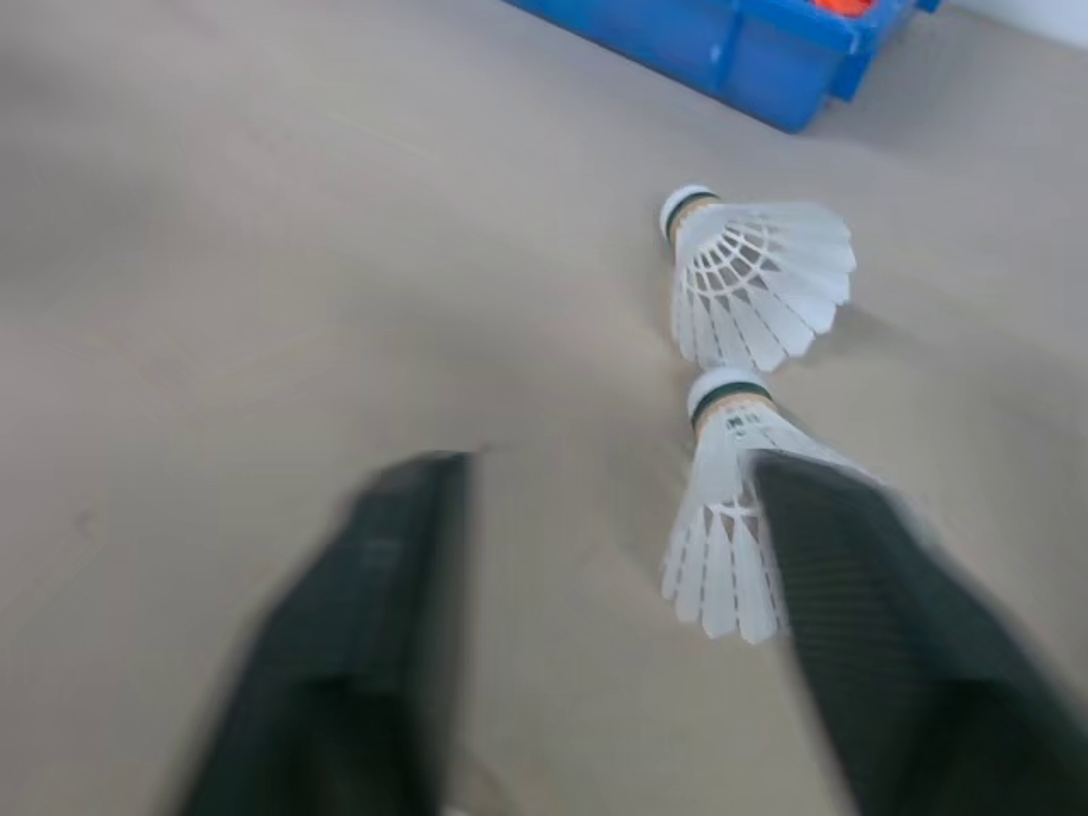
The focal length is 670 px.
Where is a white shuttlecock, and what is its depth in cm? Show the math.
Position in the image: (760, 281)
Opposite edges: (675, 274), (848, 284)
Apparent size = √((848 − 675)² + (284 − 274)²) = 173 px
Actual size ≈ 6.0 cm
Distance = focal length × actual size / apparent size = 670 × 6.0 / 173 = 23.2 cm
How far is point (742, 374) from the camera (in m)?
0.22
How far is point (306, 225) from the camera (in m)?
0.26
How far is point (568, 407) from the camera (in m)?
0.22
